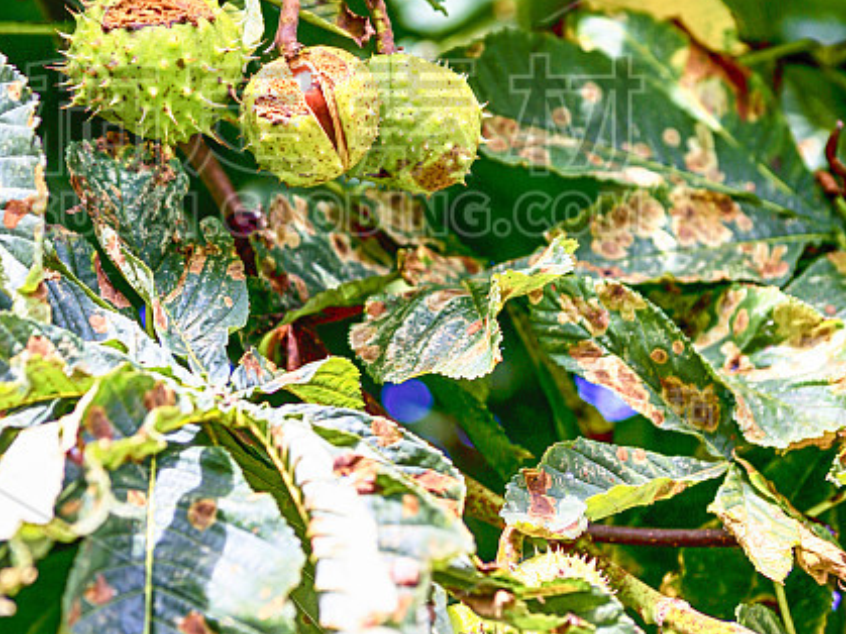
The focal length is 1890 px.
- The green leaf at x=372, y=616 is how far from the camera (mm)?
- Around 425 mm.
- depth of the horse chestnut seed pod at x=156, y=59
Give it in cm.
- Around 54.7 cm.
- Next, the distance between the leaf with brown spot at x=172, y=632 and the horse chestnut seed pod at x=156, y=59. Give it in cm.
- Around 17.9 cm.
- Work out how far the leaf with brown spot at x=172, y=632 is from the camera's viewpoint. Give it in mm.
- Around 432 mm.
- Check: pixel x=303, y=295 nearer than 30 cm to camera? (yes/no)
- No.
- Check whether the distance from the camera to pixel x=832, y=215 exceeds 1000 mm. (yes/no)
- No.
